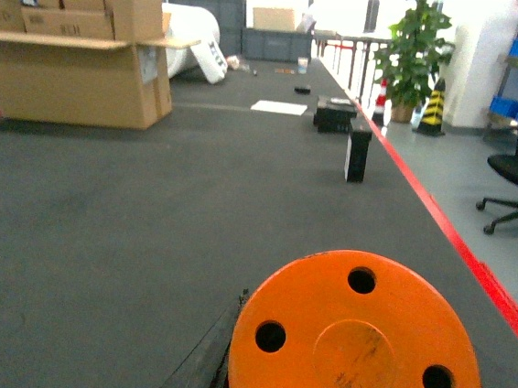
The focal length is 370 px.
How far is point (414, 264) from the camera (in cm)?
62.9
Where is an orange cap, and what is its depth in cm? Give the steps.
Position in the image: (352, 353)
Edge pixels: (230, 344), (471, 344)
Size in pixels = 471 - 230 = 241 px
True size ~ 4.5 cm
Distance = focal length * true size / size in pixels = 370 * 4.5 / 241 = 6.9 cm
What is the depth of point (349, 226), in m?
0.723
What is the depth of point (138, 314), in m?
0.481
